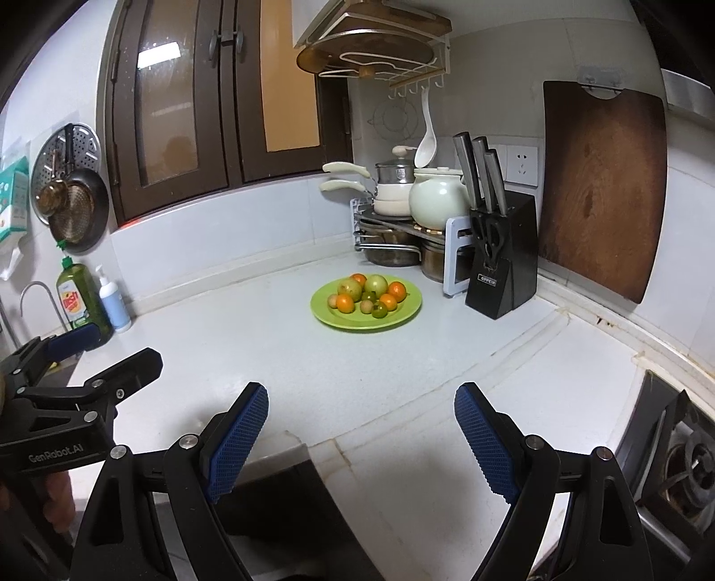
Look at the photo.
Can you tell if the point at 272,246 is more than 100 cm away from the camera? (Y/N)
N

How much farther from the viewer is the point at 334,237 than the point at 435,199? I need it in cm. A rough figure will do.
Something like 33 cm.

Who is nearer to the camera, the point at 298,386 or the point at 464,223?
Looks like the point at 298,386.

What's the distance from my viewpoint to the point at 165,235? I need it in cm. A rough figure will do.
Somewhere near 58 cm.

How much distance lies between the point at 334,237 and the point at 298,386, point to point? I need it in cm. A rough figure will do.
About 56 cm, straight-line.

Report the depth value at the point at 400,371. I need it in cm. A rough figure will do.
Depth: 39 cm.

